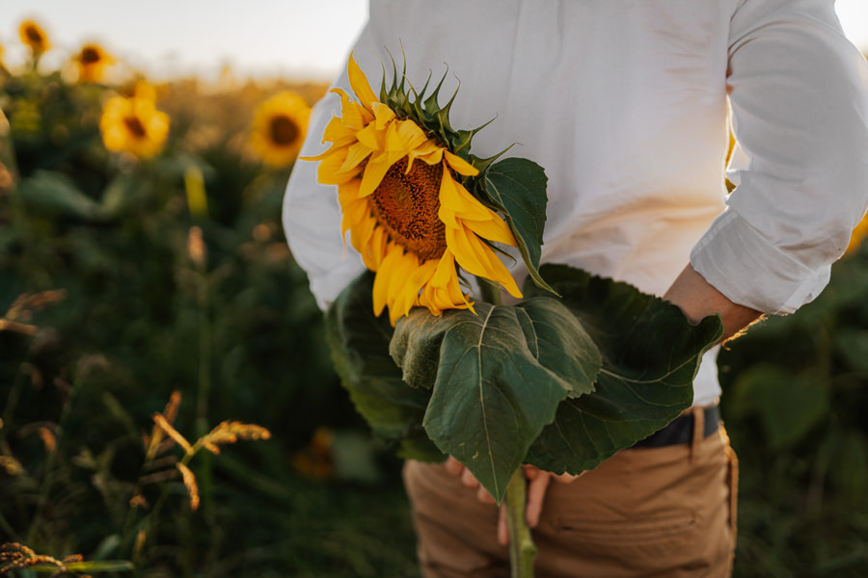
Question: Which is the longer object end to end, the shirt cuff at 754,268 or the belt loop at 697,432? Answer in JSON.
Answer: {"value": "shirt cuff"}

Question: How broad is the belt loop at 697,432, in cm? Answer in JSON.
Answer: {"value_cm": 1.3}

Question: Work out whether the shirt cuff at 754,268 or the belt loop at 697,432 is the more distant one. Answer in JSON.
Answer: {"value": "belt loop"}

